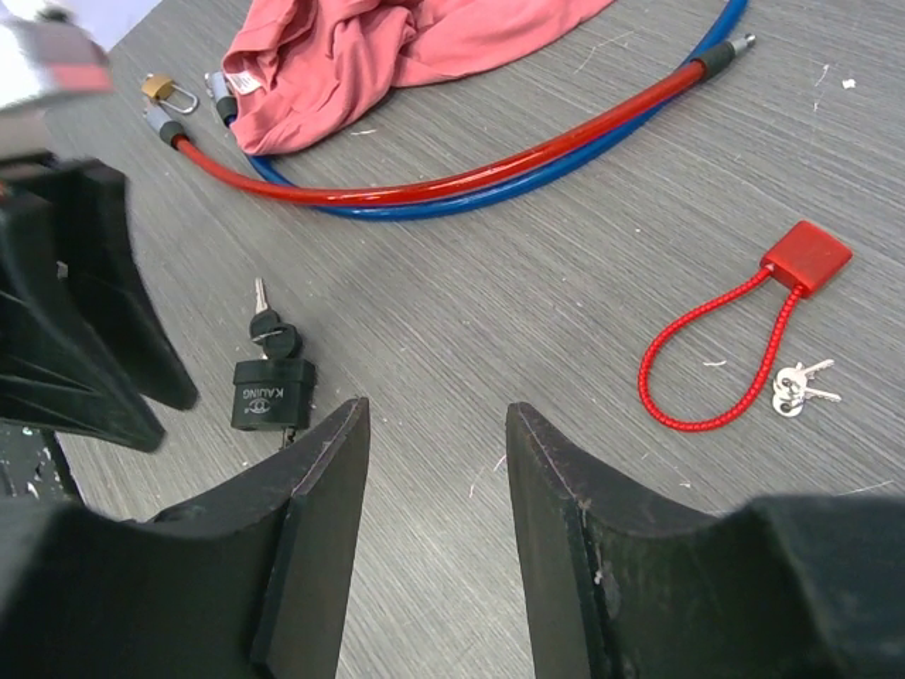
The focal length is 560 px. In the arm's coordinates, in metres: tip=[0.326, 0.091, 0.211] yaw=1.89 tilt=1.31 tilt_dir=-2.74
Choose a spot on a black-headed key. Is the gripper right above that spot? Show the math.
Black-headed key: pixel (272, 338)
Going straight down, the gripper lands at: (538, 512)
Gap right in the picture ≈ -0.183 m
Gap up in the picture ≈ 0.128 m
Picture right, in the arm's axes = (cos(yaw), sin(yaw)) = (cos(1.89), sin(1.89)) = (-0.314, 0.949)
Picture up, in the arm's axes = (-sin(yaw), cos(yaw)) = (-0.949, -0.314)
Move = gap right * picture right + gap up * picture up = -0.183 * (-0.314, 0.949) + 0.128 * (-0.949, -0.314) = (-0.064, -0.214) m
New position = tip + move = (0.326, 0.091) + (-0.064, -0.214) = (0.262, -0.123) m
Distance to move = sqrt((-0.064)^2 + (-0.214)^2) = 0.223 m
Lined up (within 0.02 m)? 0.223 >= 0.02, so no
